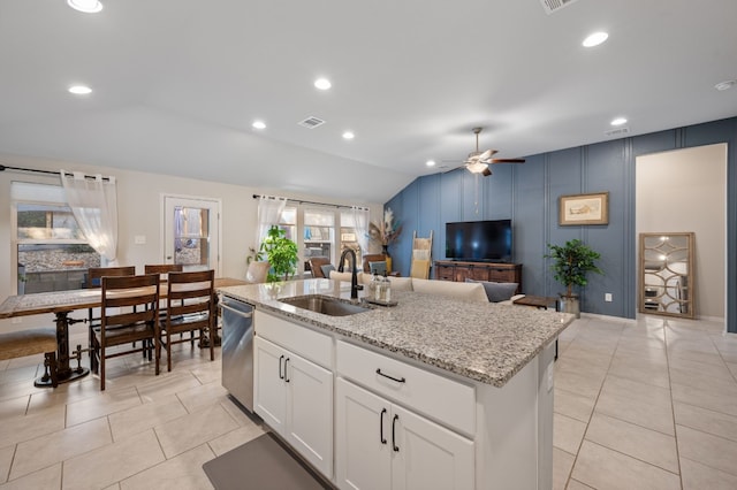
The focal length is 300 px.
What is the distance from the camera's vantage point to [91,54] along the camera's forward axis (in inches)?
90.2

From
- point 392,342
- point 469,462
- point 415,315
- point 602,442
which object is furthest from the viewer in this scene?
point 602,442

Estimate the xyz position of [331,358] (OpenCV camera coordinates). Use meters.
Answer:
(-0.18, 0.55, 1.46)

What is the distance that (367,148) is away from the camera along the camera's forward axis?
5.30 meters

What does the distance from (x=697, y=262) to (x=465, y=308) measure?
5.86 m

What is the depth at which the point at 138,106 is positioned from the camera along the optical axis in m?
3.55

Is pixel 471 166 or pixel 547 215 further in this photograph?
pixel 547 215

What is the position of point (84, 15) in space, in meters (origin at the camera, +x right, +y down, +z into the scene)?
(-1.76, -1.43, 1.88)

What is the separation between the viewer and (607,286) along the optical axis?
5023 millimetres

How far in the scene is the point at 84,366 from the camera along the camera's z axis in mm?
3123

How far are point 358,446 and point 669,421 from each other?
2.39 metres

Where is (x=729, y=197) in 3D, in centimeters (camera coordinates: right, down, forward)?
(488, -65, 409)

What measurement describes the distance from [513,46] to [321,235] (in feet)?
18.3

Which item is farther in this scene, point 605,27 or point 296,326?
point 605,27

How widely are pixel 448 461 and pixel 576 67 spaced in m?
3.32

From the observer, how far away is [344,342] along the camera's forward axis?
54.9 inches

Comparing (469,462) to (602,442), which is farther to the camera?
(602,442)

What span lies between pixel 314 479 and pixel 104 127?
4.51m

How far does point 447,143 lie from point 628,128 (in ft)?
8.24

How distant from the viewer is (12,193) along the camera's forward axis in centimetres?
375

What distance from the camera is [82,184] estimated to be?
4.11 m

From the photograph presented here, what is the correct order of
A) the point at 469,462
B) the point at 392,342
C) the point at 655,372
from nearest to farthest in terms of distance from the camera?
the point at 469,462 → the point at 392,342 → the point at 655,372

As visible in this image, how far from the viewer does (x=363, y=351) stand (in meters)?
1.30
